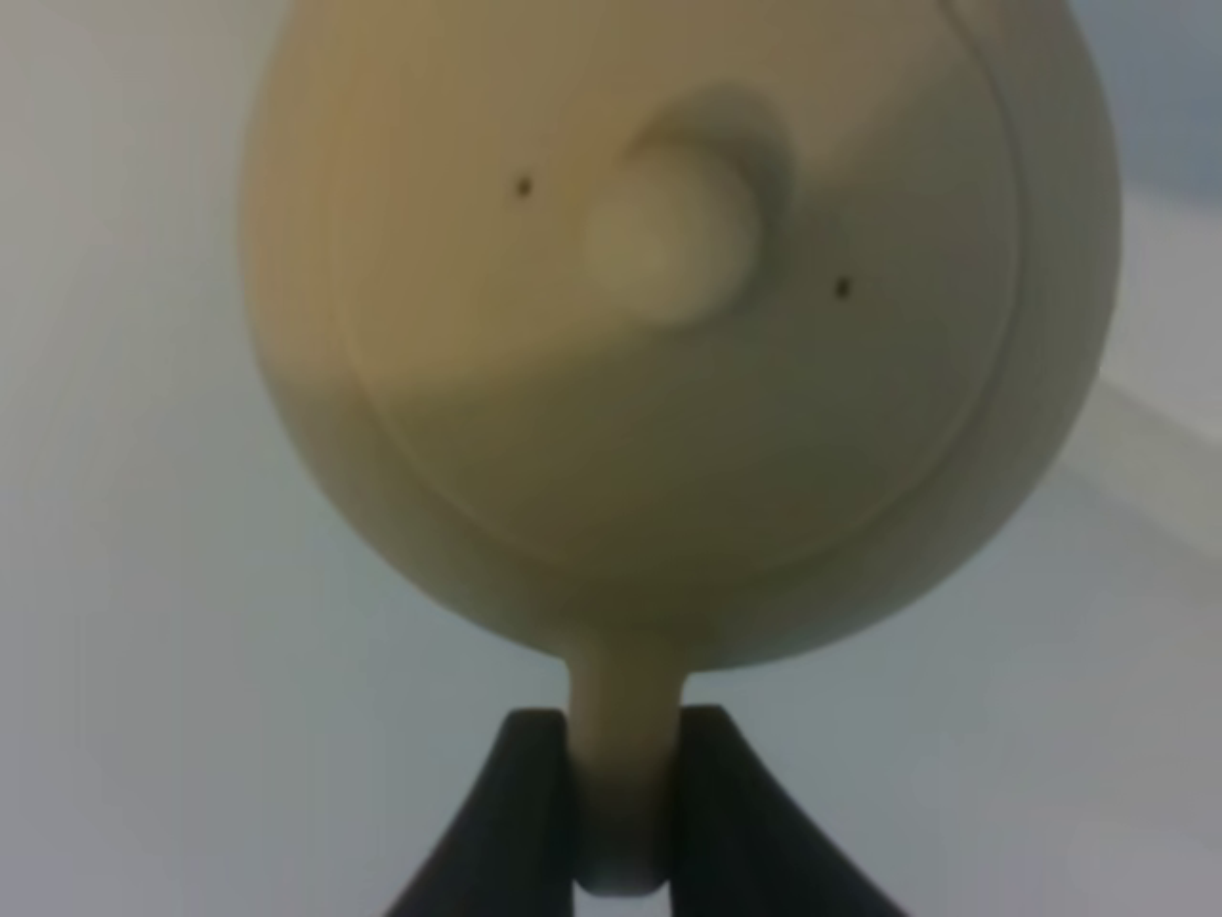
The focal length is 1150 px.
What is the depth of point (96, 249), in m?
0.24
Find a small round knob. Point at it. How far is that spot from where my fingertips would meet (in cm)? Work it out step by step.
Where the fingertips would meet: pixel (652, 748), depth ≈ 12.4 cm
Small round knob: pixel (676, 224), depth ≈ 8.9 cm
Forward = object depth − fingertip depth = 8.9 − 12.4 = -3.5 cm
Right of the fingertips ≈ 0.1 cm
Down from the fingertips ≈ -4.9 cm
Total distance = √(forward² + right² + down²) = √((-3.5)² + 0.1² + (-4.9)²) = 6.0 cm
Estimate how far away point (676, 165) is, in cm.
8.9
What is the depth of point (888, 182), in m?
0.10
